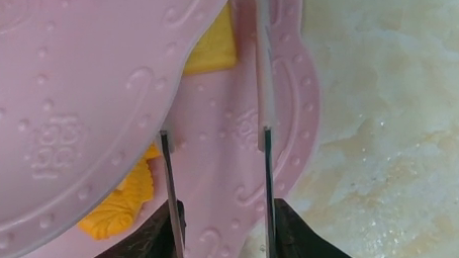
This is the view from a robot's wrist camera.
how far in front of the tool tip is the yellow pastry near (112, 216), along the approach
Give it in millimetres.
Around 20 millimetres
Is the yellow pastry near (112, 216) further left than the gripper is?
Yes
